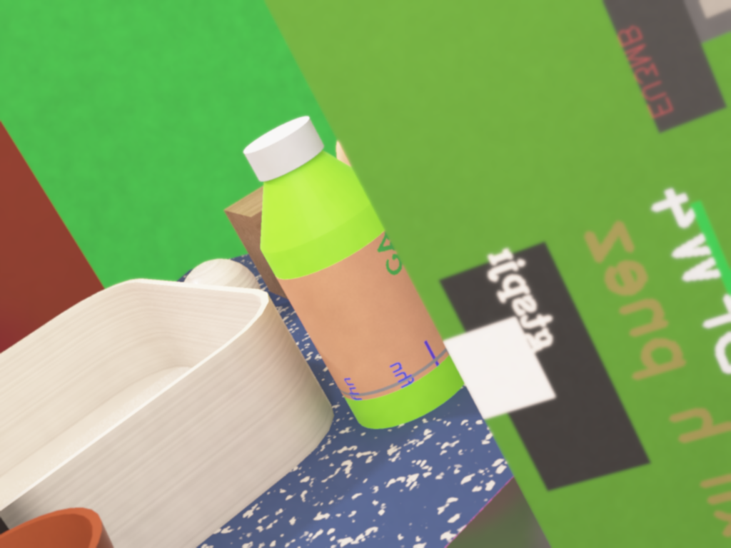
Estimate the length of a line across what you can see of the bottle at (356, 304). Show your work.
Physical span: about 13.2 cm
Edges: (267, 133), (416, 418)
Apparent span = sqrt((416 - 267)^2 + (418 - 133)^2) = 322 px
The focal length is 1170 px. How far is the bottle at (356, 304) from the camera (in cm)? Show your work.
Distance = focal length * physical span / apparent span = 1170 * 13.2 / 322 = 48.0 cm
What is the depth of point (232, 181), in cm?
405.1
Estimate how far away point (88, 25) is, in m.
3.791
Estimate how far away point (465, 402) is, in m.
0.477
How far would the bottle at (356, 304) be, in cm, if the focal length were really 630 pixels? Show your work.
Distance = focal length * physical span / apparent span = 630 * 13.2 / 322 = 25.8 cm
